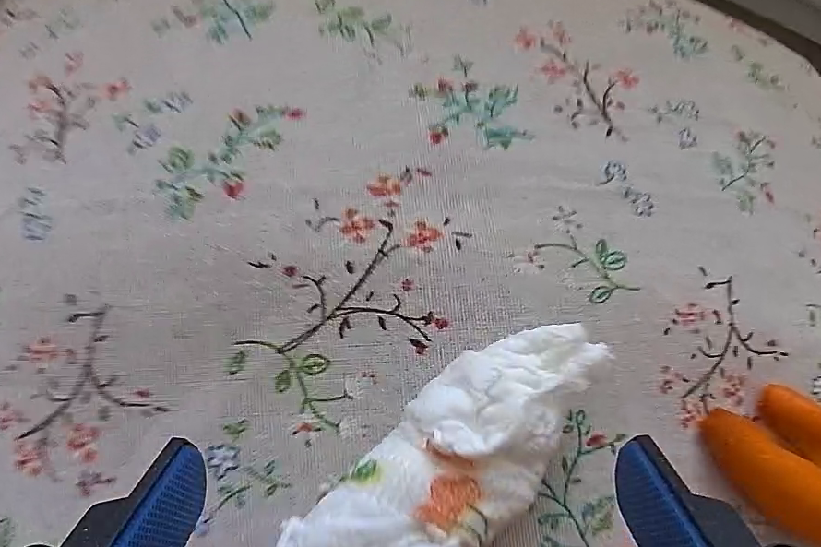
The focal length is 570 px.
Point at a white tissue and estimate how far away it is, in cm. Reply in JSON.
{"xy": [463, 460], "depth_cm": 12.5}
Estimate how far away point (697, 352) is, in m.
0.166
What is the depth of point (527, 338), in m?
0.140
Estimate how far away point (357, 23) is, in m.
0.200
